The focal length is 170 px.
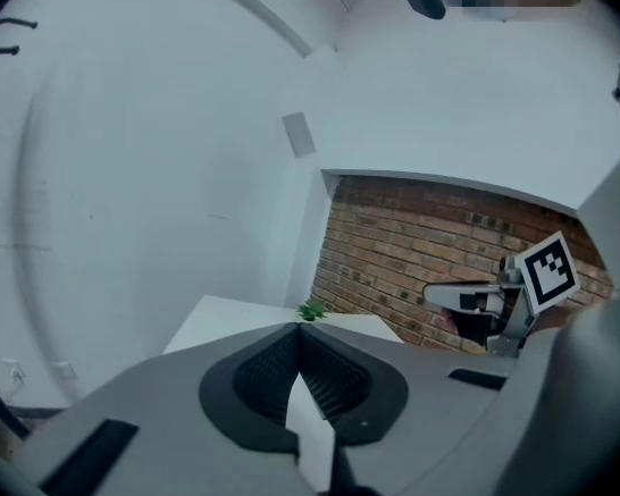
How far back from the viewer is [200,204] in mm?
589

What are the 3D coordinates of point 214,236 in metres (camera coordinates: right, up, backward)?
(-0.406, 0.046, -0.666)

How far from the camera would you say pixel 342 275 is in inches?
36.85

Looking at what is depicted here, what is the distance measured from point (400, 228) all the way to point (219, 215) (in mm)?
818

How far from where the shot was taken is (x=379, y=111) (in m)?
0.637

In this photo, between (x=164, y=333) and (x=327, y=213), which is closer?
(x=164, y=333)

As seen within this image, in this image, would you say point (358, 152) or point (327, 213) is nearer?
point (358, 152)

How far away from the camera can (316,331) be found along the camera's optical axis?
0.318ft

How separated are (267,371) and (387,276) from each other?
82.2 centimetres

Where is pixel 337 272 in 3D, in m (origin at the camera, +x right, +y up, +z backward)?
(0.156, -0.141, -0.954)

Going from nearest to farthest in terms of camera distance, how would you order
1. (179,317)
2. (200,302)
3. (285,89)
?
(200,302)
(179,317)
(285,89)

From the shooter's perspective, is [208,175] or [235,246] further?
[235,246]

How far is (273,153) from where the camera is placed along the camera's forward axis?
0.773 metres

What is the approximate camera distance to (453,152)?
1.597 ft

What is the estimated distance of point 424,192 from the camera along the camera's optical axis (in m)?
0.695

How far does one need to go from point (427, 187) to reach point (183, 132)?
1.039 m

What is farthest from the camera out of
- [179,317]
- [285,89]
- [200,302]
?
[285,89]

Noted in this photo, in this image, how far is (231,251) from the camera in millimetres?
743

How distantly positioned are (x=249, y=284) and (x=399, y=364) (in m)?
0.892

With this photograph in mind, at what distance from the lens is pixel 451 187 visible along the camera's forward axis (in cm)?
61.9

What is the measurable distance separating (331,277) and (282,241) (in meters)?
0.347

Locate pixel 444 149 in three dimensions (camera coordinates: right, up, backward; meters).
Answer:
(0.523, 0.374, -0.506)

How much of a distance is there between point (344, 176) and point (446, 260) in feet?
2.260
